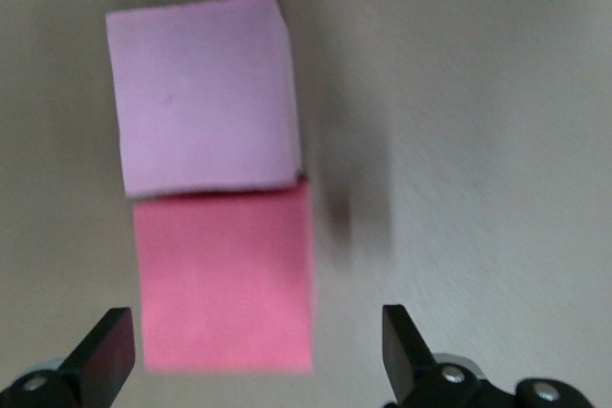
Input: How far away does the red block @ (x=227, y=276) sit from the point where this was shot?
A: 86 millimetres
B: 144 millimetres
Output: B
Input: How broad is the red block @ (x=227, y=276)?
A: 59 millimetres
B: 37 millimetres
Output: A
